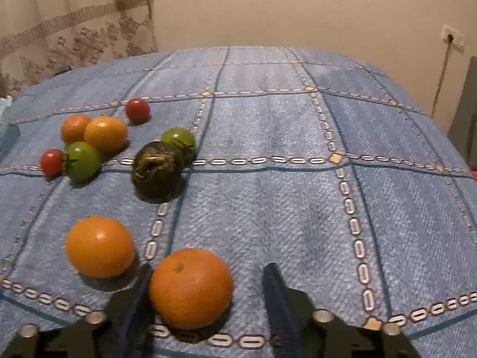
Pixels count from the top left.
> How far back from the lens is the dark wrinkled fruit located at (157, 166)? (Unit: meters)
0.158
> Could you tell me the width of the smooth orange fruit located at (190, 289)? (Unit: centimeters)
3.6
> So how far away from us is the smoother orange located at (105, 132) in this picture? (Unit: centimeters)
19.4
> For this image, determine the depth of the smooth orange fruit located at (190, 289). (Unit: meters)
0.094
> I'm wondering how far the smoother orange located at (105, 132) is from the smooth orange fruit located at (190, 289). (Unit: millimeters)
164
